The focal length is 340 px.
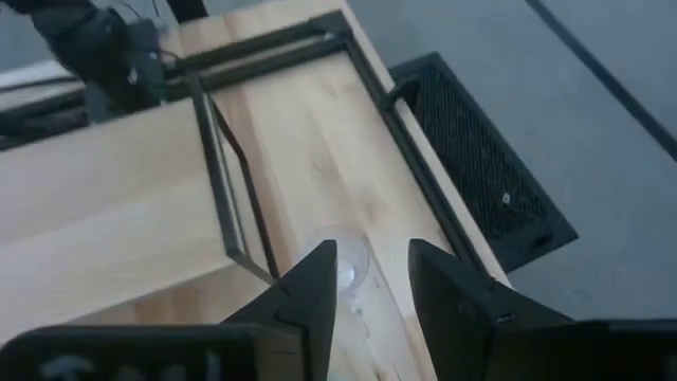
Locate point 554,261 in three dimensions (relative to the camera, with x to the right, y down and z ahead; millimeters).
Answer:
(801, 262, 1267)

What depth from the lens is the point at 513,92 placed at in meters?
1.604

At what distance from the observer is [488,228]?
2.392 ft

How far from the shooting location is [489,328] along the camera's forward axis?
0.203 feet

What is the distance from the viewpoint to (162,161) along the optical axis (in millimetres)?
340

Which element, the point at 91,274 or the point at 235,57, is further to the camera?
the point at 235,57

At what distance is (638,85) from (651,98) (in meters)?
0.088

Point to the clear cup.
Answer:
(341, 259)

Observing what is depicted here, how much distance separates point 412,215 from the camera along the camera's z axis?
1.524ft

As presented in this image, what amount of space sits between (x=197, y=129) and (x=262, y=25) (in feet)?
1.121

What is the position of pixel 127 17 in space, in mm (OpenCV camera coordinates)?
(-392, -322, 627)

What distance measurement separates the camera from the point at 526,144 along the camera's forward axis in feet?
4.867

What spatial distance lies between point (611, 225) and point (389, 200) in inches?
51.26

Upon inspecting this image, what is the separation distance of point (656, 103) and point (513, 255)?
4.856 ft

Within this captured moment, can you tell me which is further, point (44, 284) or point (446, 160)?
point (446, 160)

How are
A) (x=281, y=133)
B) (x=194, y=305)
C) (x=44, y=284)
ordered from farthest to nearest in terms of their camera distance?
(x=281, y=133), (x=194, y=305), (x=44, y=284)

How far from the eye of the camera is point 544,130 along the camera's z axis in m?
1.511

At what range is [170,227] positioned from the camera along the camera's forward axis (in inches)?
12.26
